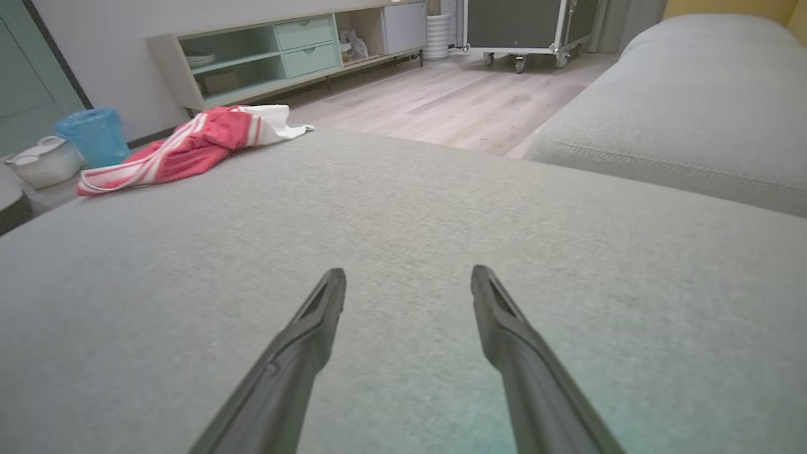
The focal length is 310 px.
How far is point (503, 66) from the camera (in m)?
2.46
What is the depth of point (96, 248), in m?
0.27
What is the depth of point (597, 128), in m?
0.44
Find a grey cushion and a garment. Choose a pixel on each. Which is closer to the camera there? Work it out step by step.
Grey cushion: at (158, 276), depth ≈ 22.0 cm
Garment: at (225, 130), depth ≈ 38.8 cm
Depths: 22.0 < 38.8
Closer to the camera: grey cushion
